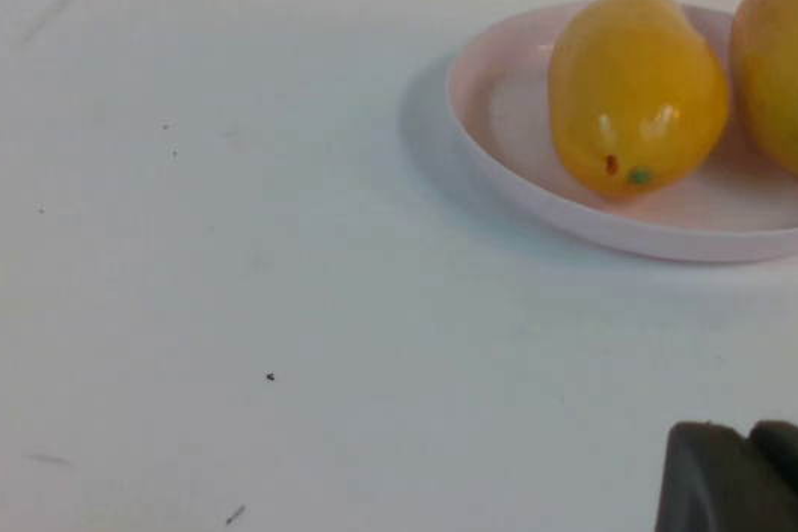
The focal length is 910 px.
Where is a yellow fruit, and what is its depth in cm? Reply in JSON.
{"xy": [638, 83], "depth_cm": 31.5}
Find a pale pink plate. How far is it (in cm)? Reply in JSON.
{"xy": [742, 210], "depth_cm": 34.8}
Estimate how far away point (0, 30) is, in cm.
45.3
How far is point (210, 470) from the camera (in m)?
0.26
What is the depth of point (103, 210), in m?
0.35
